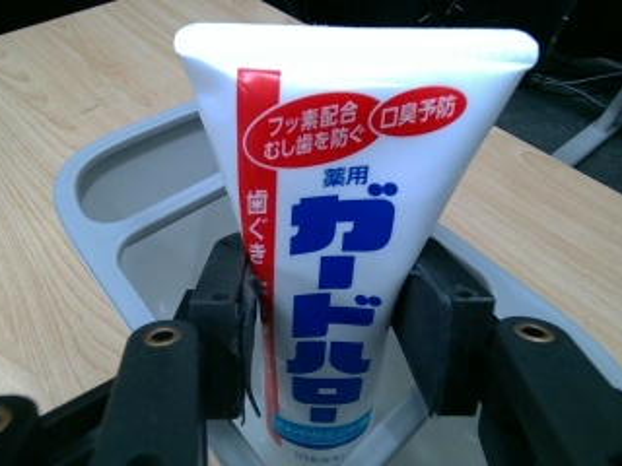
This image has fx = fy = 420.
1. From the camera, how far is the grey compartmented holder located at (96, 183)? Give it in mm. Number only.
123
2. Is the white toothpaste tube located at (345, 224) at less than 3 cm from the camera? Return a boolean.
False
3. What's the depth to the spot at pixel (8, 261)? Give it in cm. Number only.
22.7
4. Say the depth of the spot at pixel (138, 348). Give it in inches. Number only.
2.5
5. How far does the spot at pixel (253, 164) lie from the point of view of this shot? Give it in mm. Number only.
65
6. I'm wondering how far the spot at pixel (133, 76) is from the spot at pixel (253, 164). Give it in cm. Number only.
33.4
